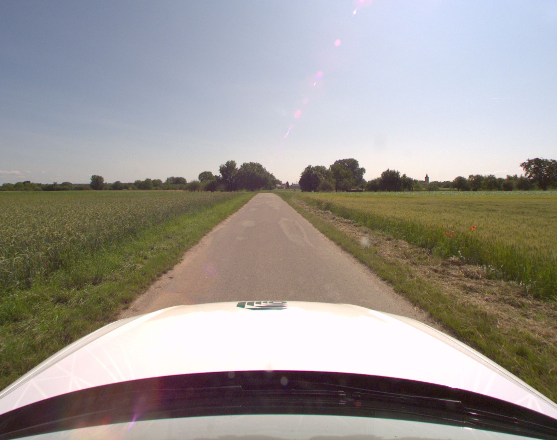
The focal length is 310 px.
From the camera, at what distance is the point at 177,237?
8.74 meters

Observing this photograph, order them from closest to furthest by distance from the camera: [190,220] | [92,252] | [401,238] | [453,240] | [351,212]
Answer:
[92,252]
[453,240]
[401,238]
[190,220]
[351,212]

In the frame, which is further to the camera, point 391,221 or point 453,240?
point 391,221

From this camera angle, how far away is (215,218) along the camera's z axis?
13.4 meters

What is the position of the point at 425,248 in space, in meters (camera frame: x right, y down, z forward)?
(3.27, 0.61, 7.25)

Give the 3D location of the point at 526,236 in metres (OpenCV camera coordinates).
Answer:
(5.20, 0.32, 6.91)

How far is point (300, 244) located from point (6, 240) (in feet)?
20.7

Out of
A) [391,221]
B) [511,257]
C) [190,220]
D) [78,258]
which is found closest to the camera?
[511,257]

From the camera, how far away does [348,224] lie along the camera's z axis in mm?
11732

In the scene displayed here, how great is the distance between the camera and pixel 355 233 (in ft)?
31.9

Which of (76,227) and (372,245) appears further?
(372,245)

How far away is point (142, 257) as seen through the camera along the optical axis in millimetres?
6418

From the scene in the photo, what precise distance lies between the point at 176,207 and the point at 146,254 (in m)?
7.28

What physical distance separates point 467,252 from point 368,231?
13.1ft

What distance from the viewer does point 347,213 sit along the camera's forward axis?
14.2 m

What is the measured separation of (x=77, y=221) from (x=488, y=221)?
12.1 metres

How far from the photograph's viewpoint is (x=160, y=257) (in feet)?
19.9

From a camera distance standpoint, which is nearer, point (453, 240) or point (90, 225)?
point (453, 240)

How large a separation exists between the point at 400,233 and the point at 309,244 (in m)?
2.54

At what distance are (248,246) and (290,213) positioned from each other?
9.54 metres

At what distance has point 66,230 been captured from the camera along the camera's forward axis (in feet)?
21.3

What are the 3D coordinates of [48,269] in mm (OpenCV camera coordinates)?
(-3825, 805, 4941)

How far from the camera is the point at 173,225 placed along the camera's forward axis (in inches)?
428
